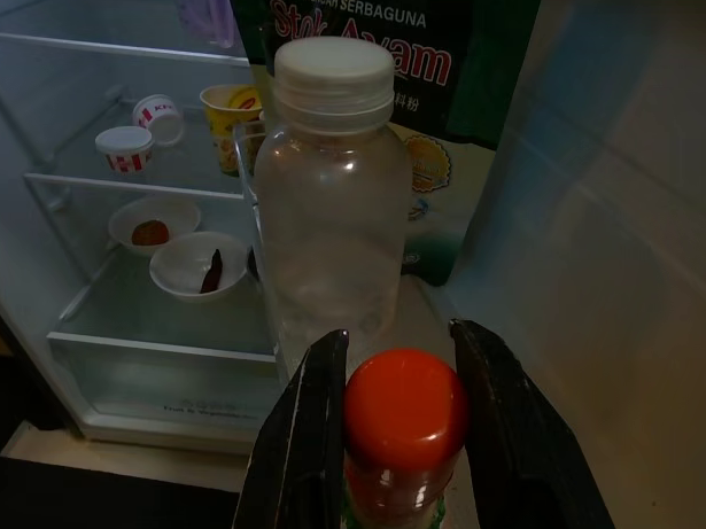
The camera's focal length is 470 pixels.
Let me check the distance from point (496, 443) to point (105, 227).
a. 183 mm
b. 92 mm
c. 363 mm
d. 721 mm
d. 721 mm
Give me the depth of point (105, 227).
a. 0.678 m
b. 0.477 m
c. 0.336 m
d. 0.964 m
a. 0.678 m
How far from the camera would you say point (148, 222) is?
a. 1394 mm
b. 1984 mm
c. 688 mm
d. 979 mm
c. 688 mm
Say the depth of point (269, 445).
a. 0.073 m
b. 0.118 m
a. 0.073 m
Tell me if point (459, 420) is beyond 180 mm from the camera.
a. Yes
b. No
b. No
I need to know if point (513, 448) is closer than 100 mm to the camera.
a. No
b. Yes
b. Yes
